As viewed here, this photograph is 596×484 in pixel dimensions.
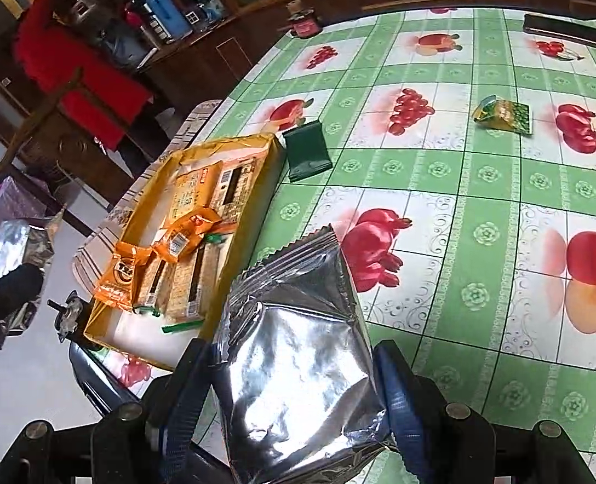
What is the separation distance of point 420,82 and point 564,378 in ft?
1.271

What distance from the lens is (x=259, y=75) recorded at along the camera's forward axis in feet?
2.024

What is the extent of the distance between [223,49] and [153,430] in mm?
1682

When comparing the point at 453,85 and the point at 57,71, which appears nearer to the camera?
the point at 453,85

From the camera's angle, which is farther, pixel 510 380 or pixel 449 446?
pixel 510 380

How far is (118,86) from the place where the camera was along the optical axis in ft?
3.816

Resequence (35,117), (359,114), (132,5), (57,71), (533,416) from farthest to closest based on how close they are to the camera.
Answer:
(132,5), (57,71), (35,117), (359,114), (533,416)

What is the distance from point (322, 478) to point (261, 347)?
0.048 meters

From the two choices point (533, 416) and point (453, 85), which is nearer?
point (533, 416)

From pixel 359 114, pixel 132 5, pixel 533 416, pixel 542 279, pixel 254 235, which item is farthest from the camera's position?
pixel 132 5

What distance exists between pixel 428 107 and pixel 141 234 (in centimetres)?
41.0

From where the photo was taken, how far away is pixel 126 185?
3.410ft

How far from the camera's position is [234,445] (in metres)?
0.094

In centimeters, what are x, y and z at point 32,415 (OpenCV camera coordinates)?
(-183.5, 116.9, 154.3)

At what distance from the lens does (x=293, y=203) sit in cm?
36.9

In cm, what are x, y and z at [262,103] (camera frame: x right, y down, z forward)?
(-6.1, -24.0, 54.4)

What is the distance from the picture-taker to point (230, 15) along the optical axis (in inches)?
51.40

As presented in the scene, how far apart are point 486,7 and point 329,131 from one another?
1.515ft

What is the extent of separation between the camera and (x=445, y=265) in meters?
0.255

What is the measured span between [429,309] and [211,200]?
28.5 centimetres

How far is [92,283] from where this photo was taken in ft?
2.574

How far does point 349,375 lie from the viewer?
98 millimetres

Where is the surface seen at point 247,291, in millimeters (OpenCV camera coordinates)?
(-18, 18, 122)
